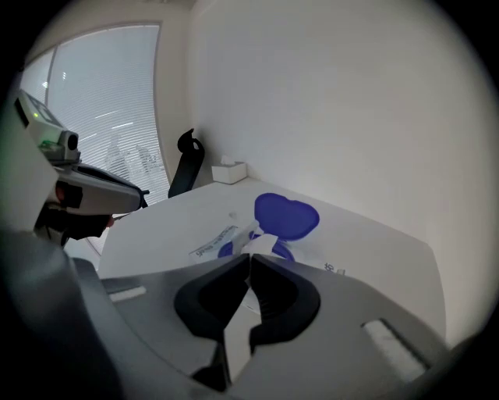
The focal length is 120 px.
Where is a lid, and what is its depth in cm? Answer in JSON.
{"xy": [287, 216], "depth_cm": 19.0}
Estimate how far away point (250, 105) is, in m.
0.390
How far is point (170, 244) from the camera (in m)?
0.211
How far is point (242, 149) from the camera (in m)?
0.514
